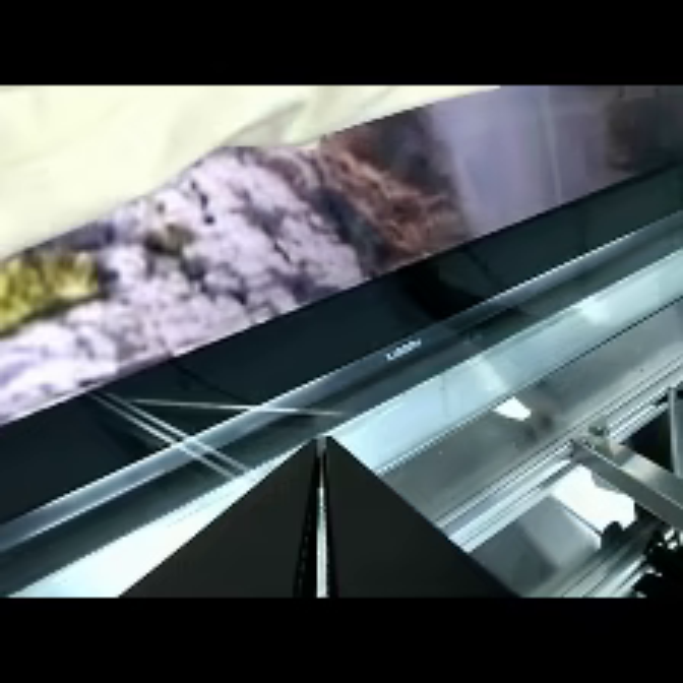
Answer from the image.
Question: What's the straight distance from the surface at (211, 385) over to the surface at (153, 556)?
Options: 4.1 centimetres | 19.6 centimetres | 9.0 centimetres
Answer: 9.0 centimetres

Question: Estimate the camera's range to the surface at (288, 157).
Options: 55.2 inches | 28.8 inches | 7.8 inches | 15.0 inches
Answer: 15.0 inches

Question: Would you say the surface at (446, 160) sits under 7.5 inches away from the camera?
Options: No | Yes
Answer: No

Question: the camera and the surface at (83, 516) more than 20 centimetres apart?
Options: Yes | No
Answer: Yes

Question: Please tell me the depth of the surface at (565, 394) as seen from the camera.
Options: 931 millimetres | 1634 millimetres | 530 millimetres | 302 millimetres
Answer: 530 millimetres

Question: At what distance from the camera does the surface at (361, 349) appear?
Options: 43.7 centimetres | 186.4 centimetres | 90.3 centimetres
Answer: 43.7 centimetres

